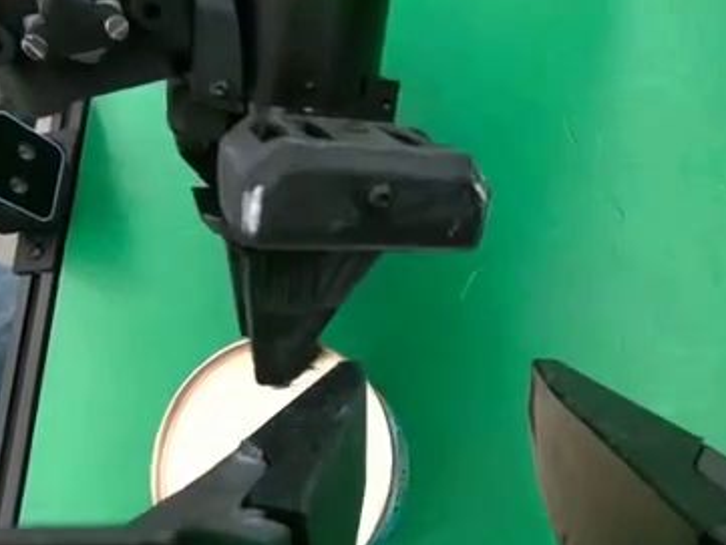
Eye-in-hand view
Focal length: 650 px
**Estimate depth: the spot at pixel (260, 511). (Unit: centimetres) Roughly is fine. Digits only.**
6

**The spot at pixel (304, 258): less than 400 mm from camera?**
Yes.

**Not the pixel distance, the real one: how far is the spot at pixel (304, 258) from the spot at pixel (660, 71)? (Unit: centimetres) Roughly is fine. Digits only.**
18

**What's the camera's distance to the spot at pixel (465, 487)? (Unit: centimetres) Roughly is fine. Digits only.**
24

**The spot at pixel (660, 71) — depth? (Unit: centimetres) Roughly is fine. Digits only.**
27

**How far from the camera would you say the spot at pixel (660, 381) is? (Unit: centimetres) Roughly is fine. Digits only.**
23

